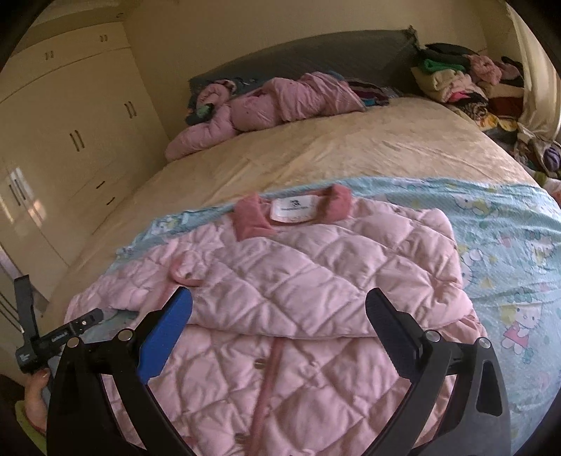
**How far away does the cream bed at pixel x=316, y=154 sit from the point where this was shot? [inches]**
26.6in

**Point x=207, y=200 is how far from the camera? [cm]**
67.1cm

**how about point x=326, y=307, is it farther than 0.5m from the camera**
no

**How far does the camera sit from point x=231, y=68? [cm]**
153.4cm

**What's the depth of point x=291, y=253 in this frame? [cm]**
29.2cm

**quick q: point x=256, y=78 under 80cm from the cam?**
no

